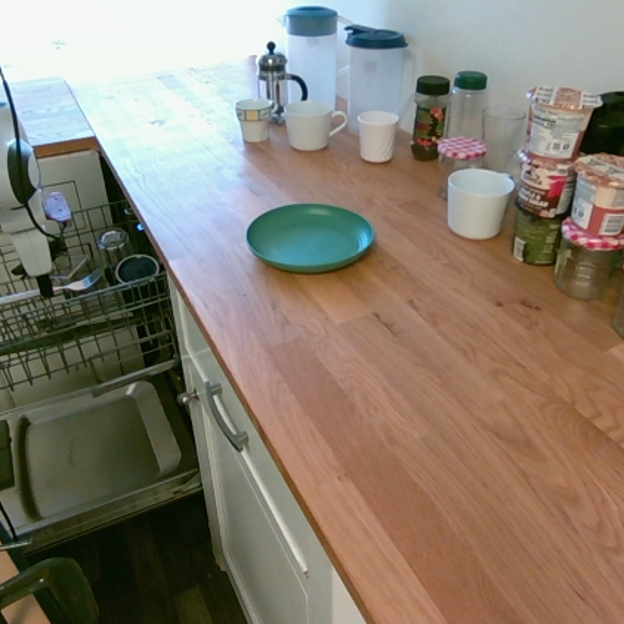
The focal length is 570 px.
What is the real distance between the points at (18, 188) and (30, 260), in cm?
14.3
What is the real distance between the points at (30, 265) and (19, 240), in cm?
4.4
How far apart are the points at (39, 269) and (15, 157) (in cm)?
19.5
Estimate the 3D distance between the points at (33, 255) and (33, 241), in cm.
2.2
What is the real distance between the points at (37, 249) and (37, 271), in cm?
3.9
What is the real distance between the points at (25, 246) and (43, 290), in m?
0.168
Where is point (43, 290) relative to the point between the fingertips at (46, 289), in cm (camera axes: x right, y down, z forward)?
0.1, 0.2, -1.3
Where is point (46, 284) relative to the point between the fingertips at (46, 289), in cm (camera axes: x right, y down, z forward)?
0.9, -0.9, -1.8
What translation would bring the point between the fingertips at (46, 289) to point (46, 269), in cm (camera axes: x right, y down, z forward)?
6.1, -3.5, -12.6
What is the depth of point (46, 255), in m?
0.905
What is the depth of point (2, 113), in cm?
82.7
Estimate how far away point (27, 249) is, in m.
0.887
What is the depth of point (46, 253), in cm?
90.4
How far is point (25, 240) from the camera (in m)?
0.883
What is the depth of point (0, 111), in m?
0.826
